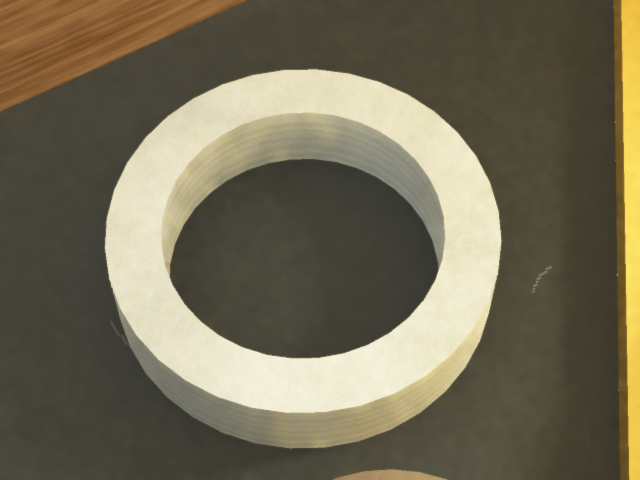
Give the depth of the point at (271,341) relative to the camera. 398 mm
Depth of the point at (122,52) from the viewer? 911 mm
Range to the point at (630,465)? 366 mm
